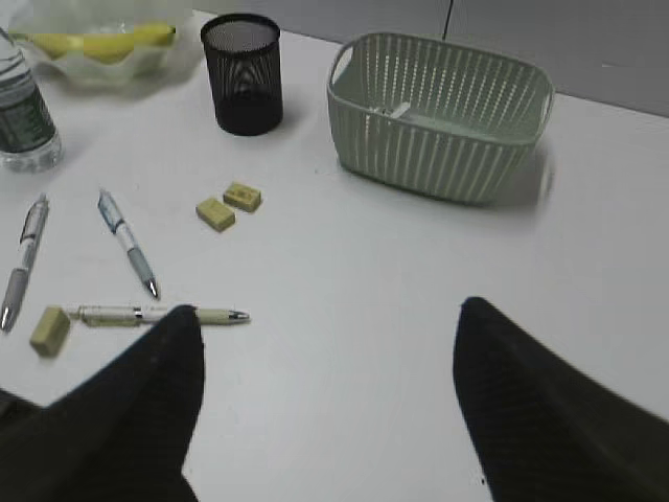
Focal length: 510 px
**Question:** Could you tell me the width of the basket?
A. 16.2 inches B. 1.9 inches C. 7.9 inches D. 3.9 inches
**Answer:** C. 7.9 inches

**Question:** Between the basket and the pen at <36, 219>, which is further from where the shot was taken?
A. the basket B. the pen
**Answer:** A. the basket

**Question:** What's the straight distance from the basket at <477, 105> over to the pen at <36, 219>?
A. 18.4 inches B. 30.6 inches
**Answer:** A. 18.4 inches

